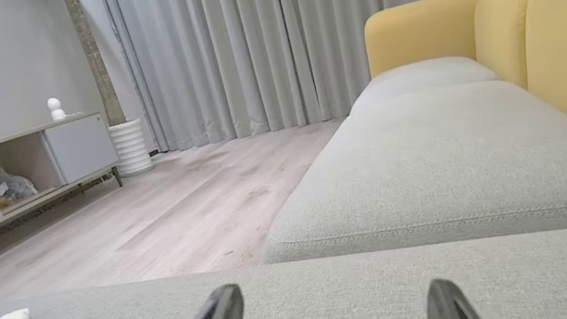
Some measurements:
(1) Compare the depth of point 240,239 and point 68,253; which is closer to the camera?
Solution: Point 240,239.
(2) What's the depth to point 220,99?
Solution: 13.2 ft.
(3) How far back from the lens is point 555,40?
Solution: 3.7 ft.
